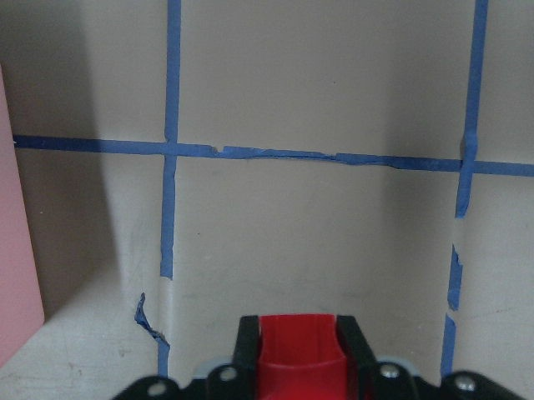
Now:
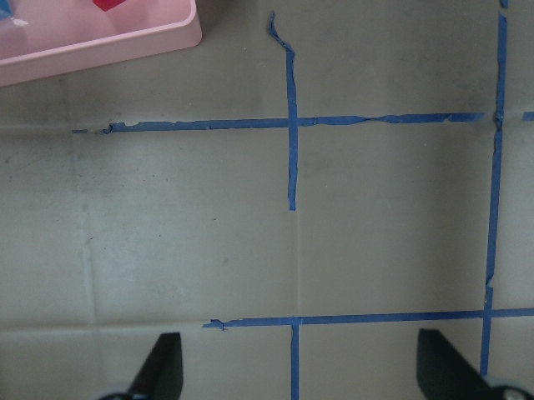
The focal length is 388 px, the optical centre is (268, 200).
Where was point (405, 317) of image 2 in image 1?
out of view
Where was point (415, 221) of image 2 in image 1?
out of view
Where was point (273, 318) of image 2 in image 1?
out of view
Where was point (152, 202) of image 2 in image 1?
out of view
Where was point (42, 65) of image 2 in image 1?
out of view
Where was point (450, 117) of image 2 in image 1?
out of view
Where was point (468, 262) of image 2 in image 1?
out of view
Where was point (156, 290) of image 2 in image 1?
out of view
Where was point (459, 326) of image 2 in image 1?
out of view
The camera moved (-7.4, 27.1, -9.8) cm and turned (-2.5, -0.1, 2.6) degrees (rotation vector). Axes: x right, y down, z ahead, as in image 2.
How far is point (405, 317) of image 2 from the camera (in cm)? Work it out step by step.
Same point in image 1: out of view, so can't triangulate
Depth by eye ≈ 47.7 cm
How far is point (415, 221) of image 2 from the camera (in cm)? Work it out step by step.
Same point in image 1: out of view, so can't triangulate
Depth by eye ≈ 46.1 cm
